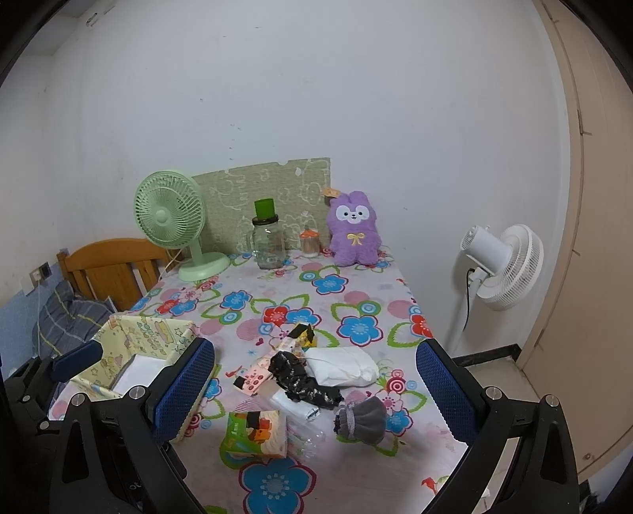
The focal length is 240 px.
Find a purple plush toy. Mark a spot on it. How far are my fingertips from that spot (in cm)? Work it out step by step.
Where the fingertips would meet: pixel (316, 337), depth ≈ 12.9 cm
Purple plush toy: pixel (357, 241), depth ≈ 61.8 cm
Forward = object depth - fingertip depth = 61.8 - 12.9 = 48.9 cm
Right of the fingertips ≈ 10.9 cm
Down from the fingertips ≈ -11.1 cm
Total distance = √(forward² + right² + down²) = √(48.9² + 10.9² + (-11.1)²) = 51.3 cm
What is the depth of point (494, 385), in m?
0.912
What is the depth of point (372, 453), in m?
0.213
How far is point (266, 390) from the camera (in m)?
0.300
